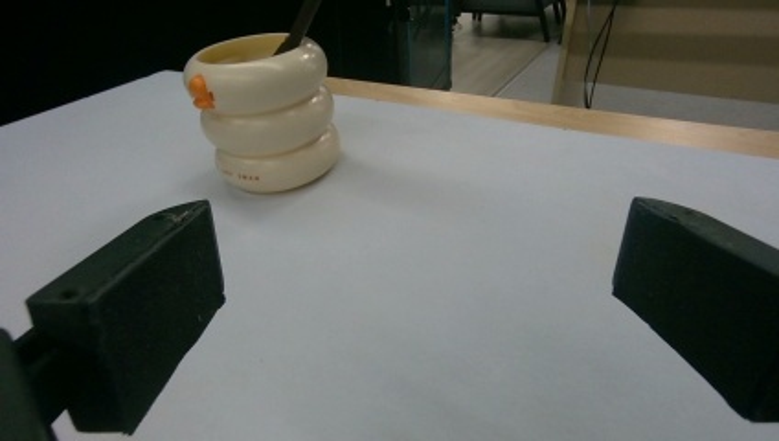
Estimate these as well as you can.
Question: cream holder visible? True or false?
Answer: True.

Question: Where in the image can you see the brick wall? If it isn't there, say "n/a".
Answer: n/a

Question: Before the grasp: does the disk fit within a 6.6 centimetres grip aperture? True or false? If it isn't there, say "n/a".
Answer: n/a

